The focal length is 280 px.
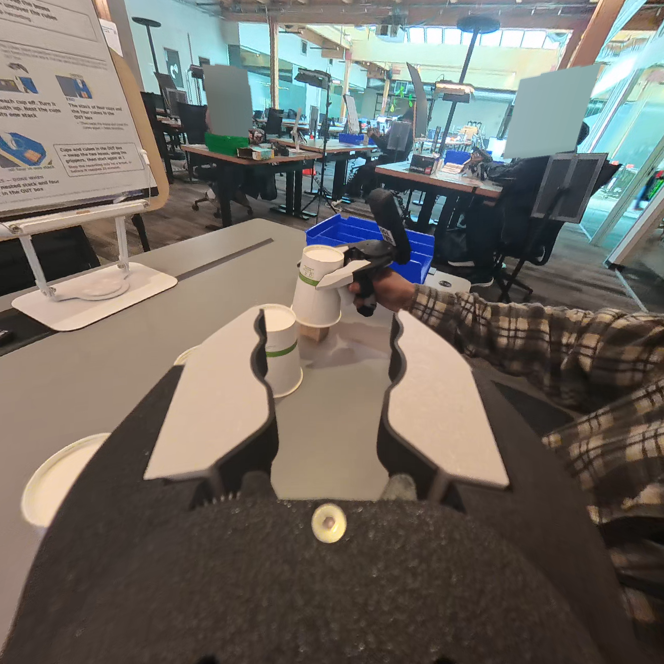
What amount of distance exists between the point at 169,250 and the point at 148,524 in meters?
0.81

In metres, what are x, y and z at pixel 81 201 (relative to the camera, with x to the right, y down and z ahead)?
(-0.390, -0.203, 0.434)

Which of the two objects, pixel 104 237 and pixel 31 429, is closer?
pixel 31 429

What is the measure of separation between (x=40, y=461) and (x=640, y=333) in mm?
708

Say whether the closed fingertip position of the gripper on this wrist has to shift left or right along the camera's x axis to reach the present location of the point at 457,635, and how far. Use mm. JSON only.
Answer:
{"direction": "right", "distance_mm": 18}

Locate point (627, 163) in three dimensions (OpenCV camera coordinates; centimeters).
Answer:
(418.9, -238.7, 394.4)

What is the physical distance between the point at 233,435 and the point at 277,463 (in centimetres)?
28.7

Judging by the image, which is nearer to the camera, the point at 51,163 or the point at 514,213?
the point at 51,163

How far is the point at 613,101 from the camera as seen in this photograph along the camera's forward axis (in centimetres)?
448.1

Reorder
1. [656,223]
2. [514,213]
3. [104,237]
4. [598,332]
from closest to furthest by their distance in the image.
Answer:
[598,332]
[514,213]
[104,237]
[656,223]

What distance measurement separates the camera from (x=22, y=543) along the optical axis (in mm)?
242

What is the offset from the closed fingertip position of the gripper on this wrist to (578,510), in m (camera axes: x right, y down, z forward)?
(0.050, 0.046, -0.088)

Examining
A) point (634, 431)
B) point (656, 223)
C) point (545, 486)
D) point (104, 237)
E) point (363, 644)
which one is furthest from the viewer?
point (656, 223)

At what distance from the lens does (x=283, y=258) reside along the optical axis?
766 mm

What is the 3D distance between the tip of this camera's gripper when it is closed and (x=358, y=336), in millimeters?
391

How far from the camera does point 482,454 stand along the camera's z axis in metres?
0.07

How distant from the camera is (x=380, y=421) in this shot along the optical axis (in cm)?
7.6

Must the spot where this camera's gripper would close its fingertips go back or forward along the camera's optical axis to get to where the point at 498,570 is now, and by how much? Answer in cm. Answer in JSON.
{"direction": "back", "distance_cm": 9.9}

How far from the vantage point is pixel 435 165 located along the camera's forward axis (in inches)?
68.99

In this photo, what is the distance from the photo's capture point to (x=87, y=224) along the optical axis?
261.9 centimetres

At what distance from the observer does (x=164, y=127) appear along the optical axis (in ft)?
12.60

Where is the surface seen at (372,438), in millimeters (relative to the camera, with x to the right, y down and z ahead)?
(52, 138, 362)

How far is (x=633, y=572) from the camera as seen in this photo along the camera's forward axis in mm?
216

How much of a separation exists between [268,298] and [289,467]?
1.205ft

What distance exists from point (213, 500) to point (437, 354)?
78mm

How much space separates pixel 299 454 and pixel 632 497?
319mm

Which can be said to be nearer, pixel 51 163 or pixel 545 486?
pixel 545 486
